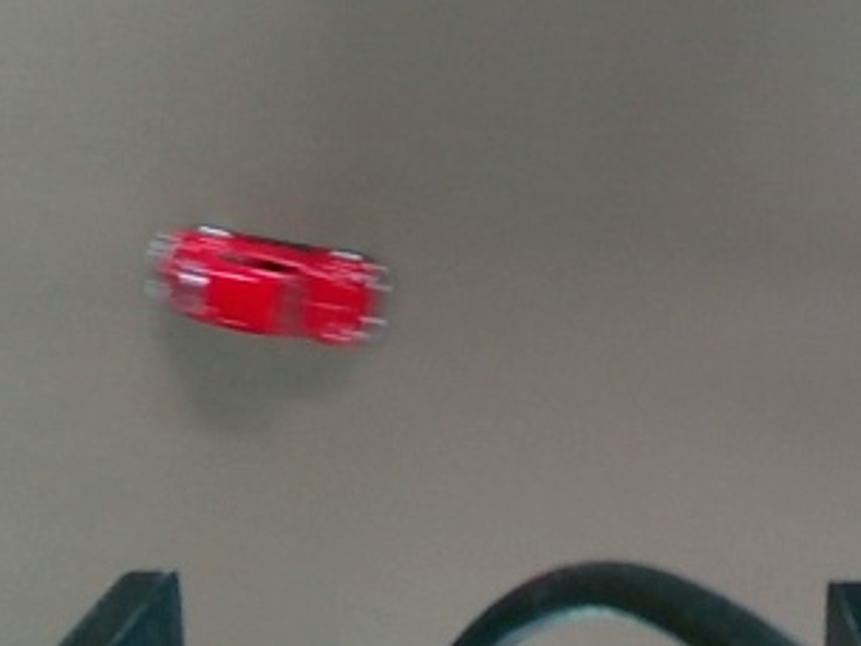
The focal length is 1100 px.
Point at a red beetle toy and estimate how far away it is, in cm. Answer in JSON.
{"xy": [233, 281], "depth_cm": 51.3}
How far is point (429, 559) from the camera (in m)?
0.57
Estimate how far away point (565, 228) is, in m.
0.53
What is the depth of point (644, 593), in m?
0.10
